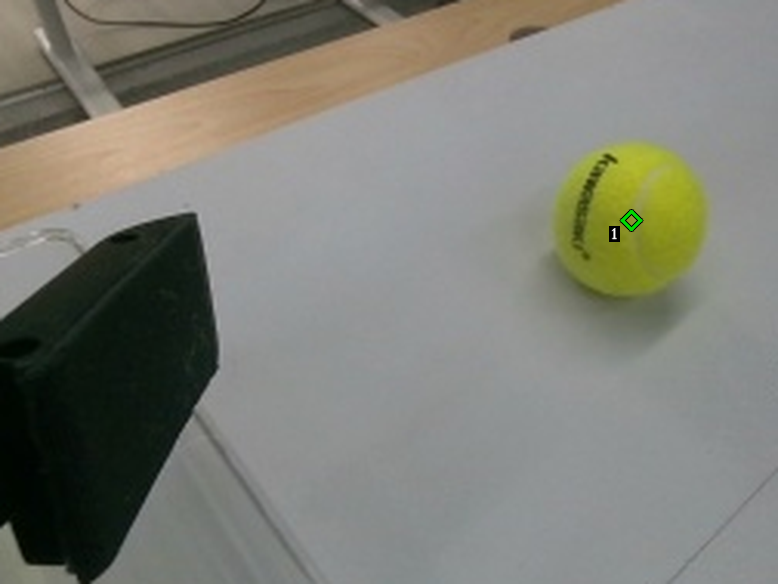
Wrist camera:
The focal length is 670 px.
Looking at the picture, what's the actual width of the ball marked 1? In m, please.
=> around 0.061m
